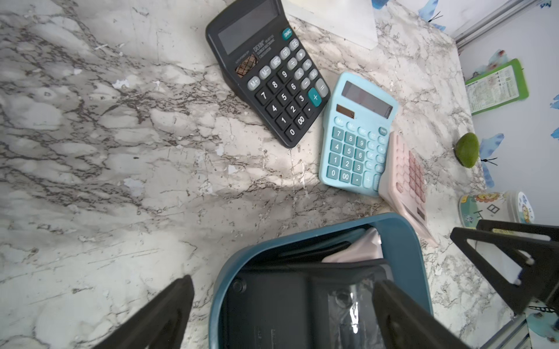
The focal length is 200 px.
The black calculator at x=270, y=71 — how much sideways and how much up or down to line up (cm)? Answer in a sentence.
Aligning the claw with the black calculator at x=270, y=71 in the end effector's frame takes 1.3 centimeters to the left and 8.8 centimeters up.
What is the projected distance from the fingertips to the pink calculator at x=402, y=187 along the approach direction (cm)? Answer in a sentence.
The forward distance from the fingertips along the approach axis to the pink calculator at x=402, y=187 is 18.6 centimeters.
Ignoring left-right and up-down, how far ahead of the fingers along the gripper's pointing direction is the black calculator at x=270, y=71 (cm)? Answer in a sentence.
For the fingertips to be even with the black calculator at x=270, y=71, the arm must advance 19.3 centimeters.
Sideways distance, fingertips to the pink calculator at x=402, y=187 (cm)? Answer in a sentence.
Measured left/right from the fingertips, the pink calculator at x=402, y=187 sits 17.5 centimeters to the right.
